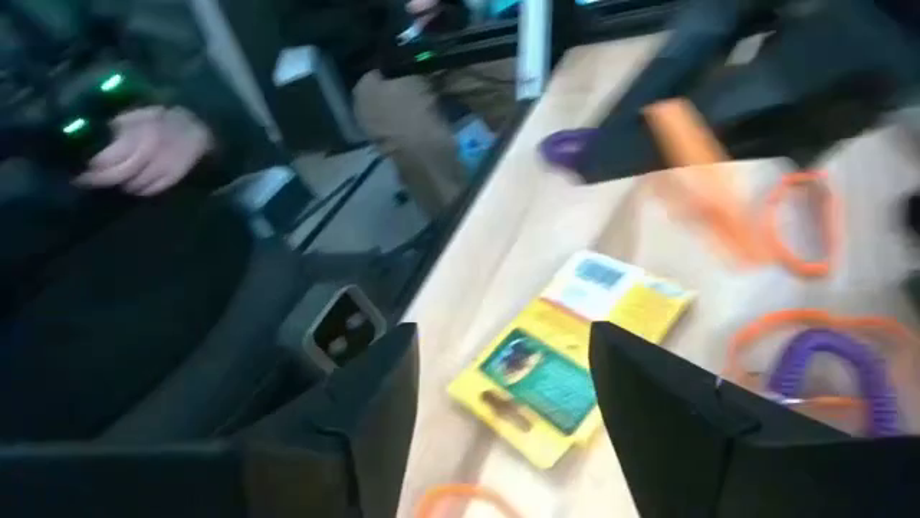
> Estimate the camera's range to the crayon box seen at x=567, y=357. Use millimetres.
235 millimetres
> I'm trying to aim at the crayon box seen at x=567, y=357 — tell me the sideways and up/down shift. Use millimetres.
right 39 millimetres / down 75 millimetres
